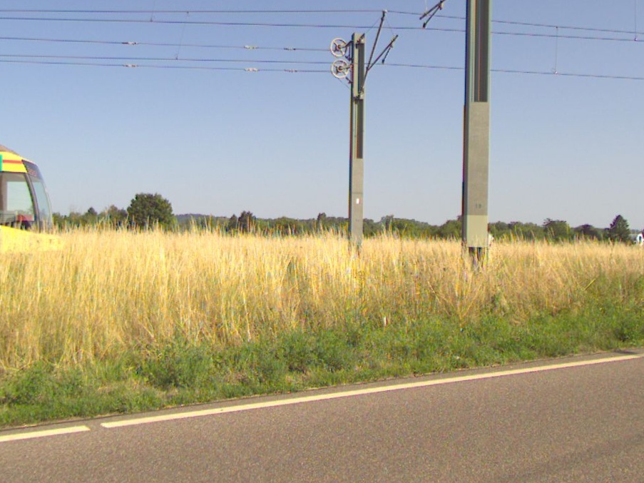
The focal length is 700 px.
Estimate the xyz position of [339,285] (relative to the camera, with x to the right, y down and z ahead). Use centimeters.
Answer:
(22, 57, 960)

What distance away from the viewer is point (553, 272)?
11702 millimetres

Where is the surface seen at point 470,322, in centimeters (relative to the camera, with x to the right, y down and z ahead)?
(190, 101, 949)

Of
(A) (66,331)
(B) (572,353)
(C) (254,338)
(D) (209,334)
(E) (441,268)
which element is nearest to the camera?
(A) (66,331)

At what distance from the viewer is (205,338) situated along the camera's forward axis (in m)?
7.70

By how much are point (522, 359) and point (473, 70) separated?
651 centimetres

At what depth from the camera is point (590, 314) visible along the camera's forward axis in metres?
10.3

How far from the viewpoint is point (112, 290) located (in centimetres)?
787

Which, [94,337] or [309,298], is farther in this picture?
[309,298]

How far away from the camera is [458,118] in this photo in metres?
13.1

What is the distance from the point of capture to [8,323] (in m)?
6.83

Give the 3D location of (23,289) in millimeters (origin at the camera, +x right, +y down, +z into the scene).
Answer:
(-3226, 502, 7305)

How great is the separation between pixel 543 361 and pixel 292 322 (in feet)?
9.05

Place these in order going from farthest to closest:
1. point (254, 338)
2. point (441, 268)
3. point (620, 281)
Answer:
1. point (620, 281)
2. point (441, 268)
3. point (254, 338)

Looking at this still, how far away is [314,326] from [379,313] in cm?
169

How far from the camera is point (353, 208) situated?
21885 mm

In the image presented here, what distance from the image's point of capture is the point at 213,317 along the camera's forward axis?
320 inches

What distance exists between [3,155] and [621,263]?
44.0ft

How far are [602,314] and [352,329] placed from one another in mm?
3957

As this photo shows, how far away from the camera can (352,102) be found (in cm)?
2200

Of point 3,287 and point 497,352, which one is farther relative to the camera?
point 497,352

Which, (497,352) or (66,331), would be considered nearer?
(66,331)

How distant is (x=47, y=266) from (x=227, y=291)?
2.31 meters
